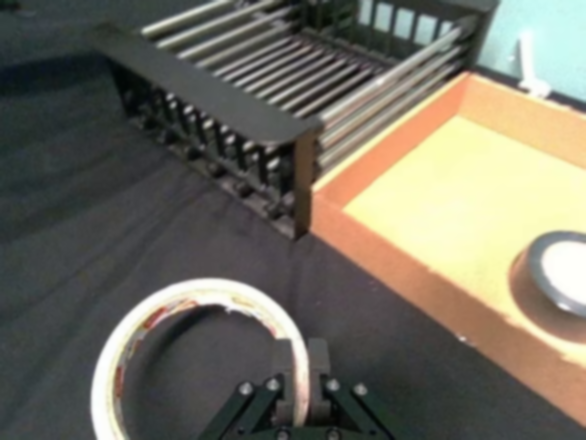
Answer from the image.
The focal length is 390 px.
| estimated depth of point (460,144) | 33.0cm |
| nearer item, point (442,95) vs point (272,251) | point (272,251) |
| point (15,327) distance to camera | 22.3cm |
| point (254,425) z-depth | 13.7cm |
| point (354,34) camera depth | 41.2cm |
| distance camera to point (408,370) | 20.3cm |
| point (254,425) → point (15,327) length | 17.3cm |
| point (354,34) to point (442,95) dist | 14.5cm |
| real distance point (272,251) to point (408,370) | 10.9cm |
